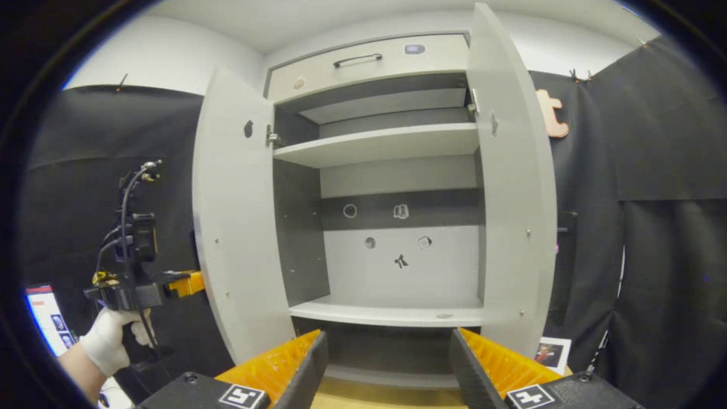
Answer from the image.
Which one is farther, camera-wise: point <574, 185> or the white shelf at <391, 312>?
As for point <574, 185> and the white shelf at <391, 312>, the farther away is point <574, 185>.
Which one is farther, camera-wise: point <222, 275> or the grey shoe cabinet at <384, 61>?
As for point <222, 275> and the grey shoe cabinet at <384, 61>, the farther away is the grey shoe cabinet at <384, 61>.
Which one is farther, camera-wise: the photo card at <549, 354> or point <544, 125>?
As for the photo card at <549, 354> and point <544, 125>, the farther away is the photo card at <549, 354>.
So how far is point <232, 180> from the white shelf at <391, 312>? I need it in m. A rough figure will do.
Point <232, 180> and the white shelf at <391, 312> sit about 0.53m from each other.
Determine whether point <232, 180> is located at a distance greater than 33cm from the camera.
Yes.
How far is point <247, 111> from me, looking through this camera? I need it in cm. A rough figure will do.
The distance from the camera to point <247, 111> is 50cm.
